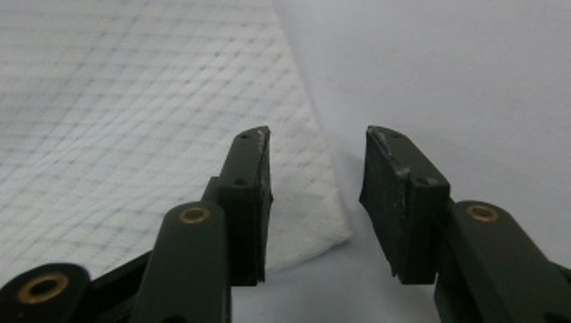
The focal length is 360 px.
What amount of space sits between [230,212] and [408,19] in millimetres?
113

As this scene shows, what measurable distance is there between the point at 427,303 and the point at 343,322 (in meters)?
0.024

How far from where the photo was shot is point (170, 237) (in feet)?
0.210

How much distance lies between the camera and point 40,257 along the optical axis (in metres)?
0.120

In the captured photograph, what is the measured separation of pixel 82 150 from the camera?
0.151 meters

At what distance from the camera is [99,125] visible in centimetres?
15.5

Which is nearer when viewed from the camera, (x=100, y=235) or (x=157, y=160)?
(x=100, y=235)

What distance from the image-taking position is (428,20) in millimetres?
139

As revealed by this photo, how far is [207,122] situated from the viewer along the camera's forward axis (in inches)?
5.69

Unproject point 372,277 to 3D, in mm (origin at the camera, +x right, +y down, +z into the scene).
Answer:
(26, 35, 109)

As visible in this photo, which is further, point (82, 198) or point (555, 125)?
point (82, 198)

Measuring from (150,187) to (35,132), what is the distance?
6.4cm

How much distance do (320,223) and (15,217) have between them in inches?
4.74

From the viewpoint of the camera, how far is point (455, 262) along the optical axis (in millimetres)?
68

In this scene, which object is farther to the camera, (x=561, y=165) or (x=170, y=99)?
(x=170, y=99)

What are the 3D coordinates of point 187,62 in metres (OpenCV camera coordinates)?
(-0.043, -0.043, 0.157)

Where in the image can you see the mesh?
(112, 114)

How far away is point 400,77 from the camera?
0.132 metres
